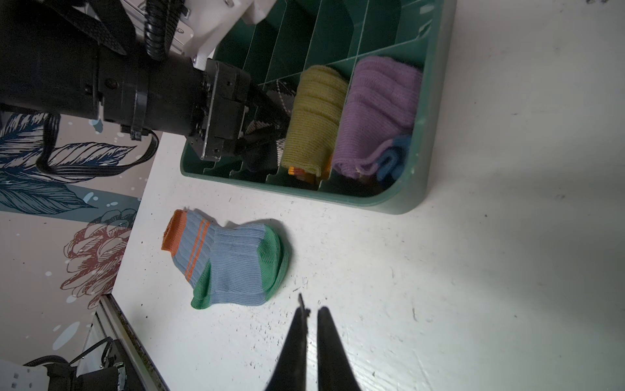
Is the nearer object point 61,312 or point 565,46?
point 565,46

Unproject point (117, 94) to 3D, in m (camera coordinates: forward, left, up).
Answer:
(0.138, 0.122, 0.057)

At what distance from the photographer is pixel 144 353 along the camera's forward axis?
0.406 metres

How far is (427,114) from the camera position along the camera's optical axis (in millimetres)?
121

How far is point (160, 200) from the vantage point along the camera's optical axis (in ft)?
1.755

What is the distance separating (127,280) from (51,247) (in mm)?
207

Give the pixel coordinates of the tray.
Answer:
[436,101]

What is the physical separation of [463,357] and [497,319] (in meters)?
0.034

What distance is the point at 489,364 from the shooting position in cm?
14.2

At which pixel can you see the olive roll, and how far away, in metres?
[314, 115], 0.186 metres

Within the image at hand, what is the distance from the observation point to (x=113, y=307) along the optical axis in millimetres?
552

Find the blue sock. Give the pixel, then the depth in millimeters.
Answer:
(233, 264), 304 millimeters

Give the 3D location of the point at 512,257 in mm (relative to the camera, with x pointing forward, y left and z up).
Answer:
(148, -137, -42)

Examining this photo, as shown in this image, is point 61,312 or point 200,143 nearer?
point 200,143

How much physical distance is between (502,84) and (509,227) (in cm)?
10.7

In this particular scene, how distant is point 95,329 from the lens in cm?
58.3

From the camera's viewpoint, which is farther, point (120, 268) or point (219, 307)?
point (120, 268)

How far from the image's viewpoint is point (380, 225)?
0.205 meters

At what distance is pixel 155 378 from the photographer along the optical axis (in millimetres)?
365

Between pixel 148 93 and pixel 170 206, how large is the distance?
1.372 ft
